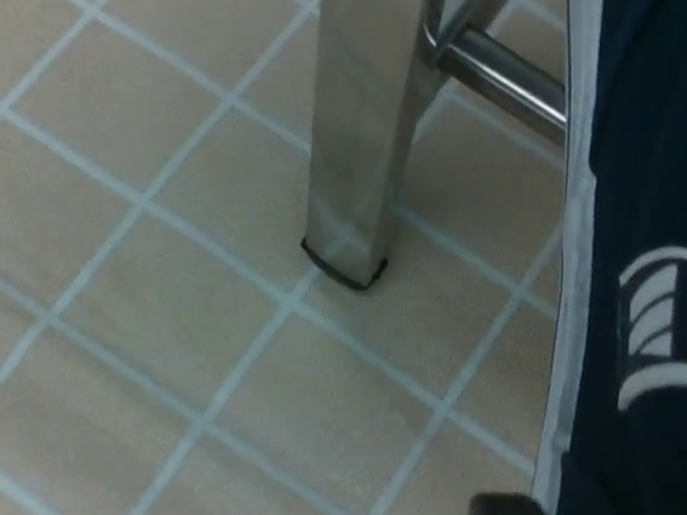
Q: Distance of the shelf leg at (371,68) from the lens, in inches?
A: 8.3 in
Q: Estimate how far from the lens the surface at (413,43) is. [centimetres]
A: 19.9 cm
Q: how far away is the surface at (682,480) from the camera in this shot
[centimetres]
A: 14.1 cm
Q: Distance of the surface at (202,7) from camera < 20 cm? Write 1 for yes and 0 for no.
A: 0
